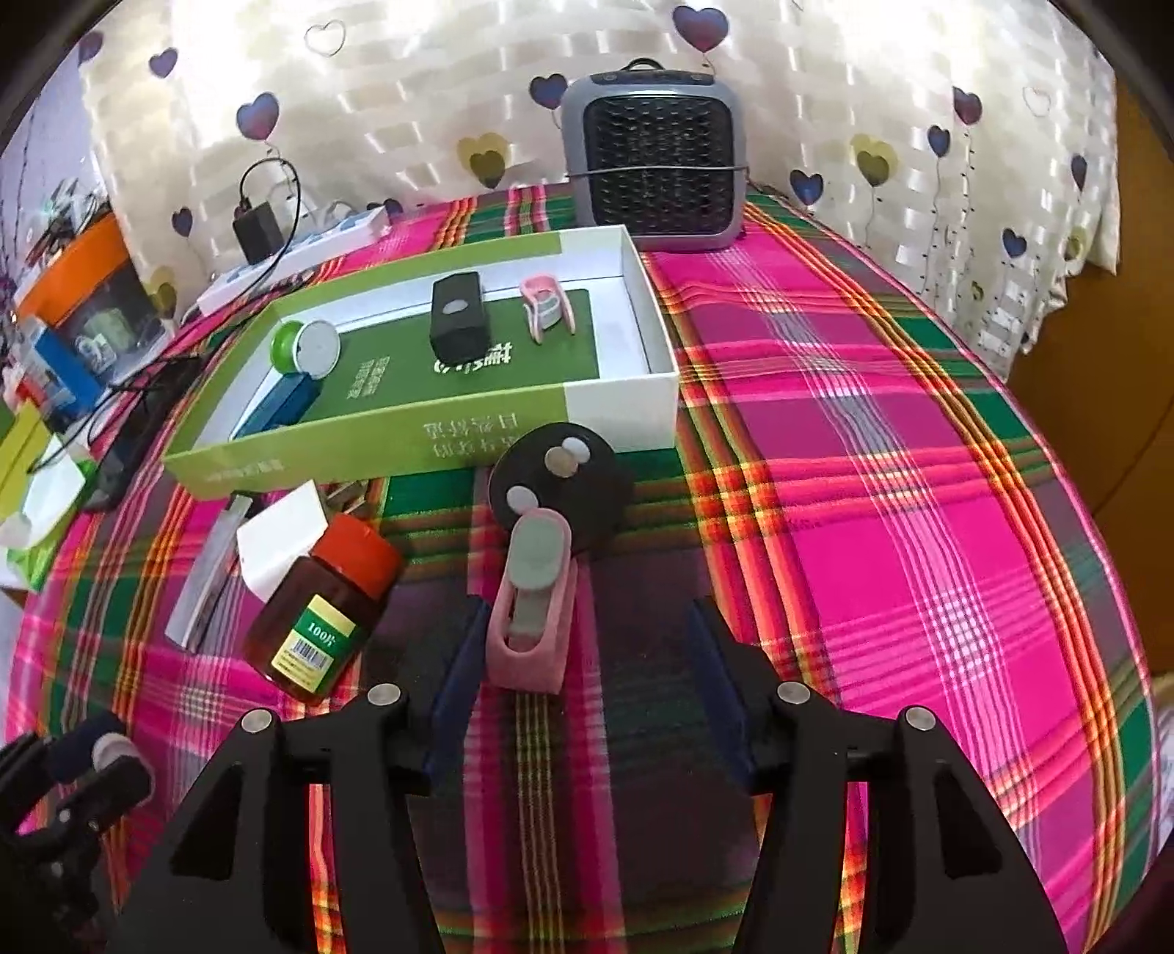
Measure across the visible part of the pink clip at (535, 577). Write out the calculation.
Actual size ~ 4.9 cm
Edges: (522, 690), (544, 509)
Size in the image = sqrt((544 - 522)**2 + (690 - 509)**2) = 182 px
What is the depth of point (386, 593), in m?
0.126
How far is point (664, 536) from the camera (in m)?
0.143
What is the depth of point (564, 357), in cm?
20.4
